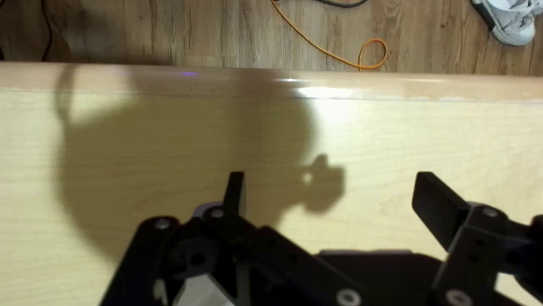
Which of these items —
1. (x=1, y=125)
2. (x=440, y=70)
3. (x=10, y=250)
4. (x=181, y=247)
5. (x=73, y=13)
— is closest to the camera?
(x=181, y=247)

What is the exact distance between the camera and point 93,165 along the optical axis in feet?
0.938

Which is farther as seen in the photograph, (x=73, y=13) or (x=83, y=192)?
(x=73, y=13)

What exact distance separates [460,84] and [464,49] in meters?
0.924

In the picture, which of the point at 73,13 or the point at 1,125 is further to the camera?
the point at 73,13

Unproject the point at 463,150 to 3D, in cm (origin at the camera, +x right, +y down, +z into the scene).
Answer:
(18.6, -0.3, 30.5)

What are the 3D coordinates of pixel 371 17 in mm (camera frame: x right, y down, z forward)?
(319, -442, 1008)

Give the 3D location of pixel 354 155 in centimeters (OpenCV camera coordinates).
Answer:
(7.8, 0.1, 29.9)

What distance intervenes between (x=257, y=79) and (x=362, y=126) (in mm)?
108

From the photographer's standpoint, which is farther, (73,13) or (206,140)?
(73,13)

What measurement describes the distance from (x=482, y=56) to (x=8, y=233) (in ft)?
4.213

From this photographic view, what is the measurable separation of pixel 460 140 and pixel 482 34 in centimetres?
97.6

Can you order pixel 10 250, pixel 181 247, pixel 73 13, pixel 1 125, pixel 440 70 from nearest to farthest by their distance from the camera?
pixel 181 247 < pixel 1 125 < pixel 10 250 < pixel 73 13 < pixel 440 70

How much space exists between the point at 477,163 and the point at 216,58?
2.809ft

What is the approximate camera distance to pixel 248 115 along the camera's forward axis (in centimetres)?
28.7

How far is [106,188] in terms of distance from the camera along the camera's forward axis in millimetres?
290

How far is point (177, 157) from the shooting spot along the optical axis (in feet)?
0.948

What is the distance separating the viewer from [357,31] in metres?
1.014

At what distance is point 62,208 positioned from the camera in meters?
0.292

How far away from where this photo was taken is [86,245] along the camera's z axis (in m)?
0.300

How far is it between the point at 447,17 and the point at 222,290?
119.2 centimetres

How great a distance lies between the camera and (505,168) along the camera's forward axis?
0.310 metres

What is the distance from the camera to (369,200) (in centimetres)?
30.9
